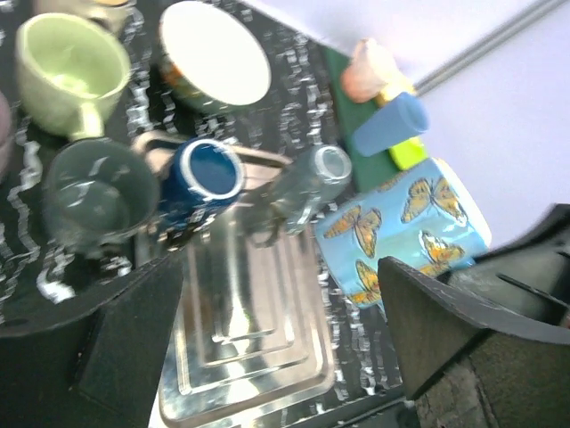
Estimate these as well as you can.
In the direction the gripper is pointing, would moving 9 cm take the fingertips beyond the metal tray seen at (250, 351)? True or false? true
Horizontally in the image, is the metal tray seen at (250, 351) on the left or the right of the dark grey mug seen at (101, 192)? right
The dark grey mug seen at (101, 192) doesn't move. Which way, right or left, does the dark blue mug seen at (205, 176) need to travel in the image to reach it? left
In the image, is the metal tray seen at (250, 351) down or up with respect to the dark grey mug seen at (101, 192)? down
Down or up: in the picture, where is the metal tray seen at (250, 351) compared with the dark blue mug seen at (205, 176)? down
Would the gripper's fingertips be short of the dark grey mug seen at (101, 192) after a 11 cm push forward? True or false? true
